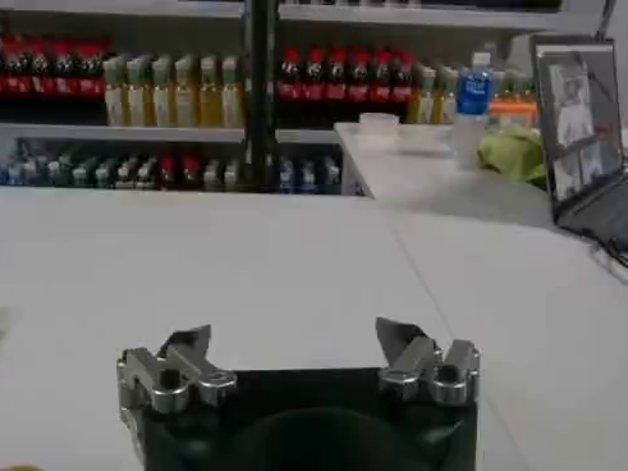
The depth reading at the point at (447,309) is 41 cm.
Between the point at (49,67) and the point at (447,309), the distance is 137 cm.
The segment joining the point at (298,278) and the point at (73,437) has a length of 24 cm.
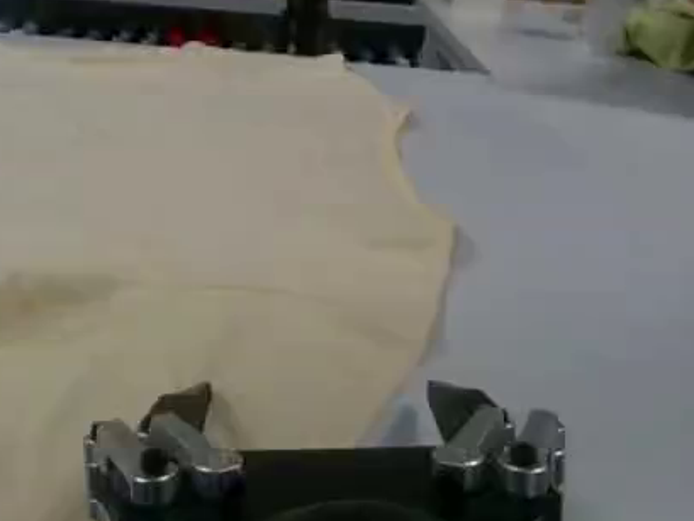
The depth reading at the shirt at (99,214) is 30 cm.
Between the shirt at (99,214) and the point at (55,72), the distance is 23 cm.
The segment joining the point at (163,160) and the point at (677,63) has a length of 74 cm.
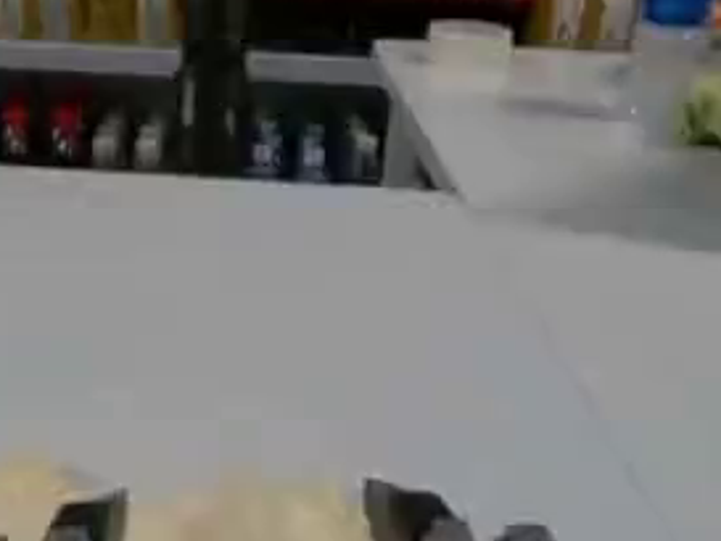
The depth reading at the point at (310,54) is 135 cm.
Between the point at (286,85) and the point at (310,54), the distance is 20 cm.
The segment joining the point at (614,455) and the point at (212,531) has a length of 18 cm.
